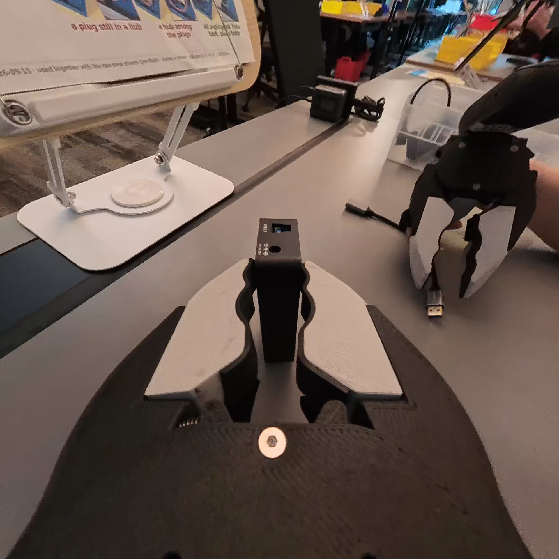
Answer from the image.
nearer item, the surface at column 45, row 367 vs the surface at column 492, row 556	surface at column 492, row 556
closer: the surface at column 552, row 183 or the surface at column 123, row 305	surface at column 123, row 305
depth to the surface at column 124, row 66 (meters)	0.170
the surface at column 322, row 304 depth (meters)	0.094
the surface at column 223, row 333 range from camera (meters)	0.081
measured distance the surface at column 223, row 333 to the surface at column 492, row 556 (meters)	0.073
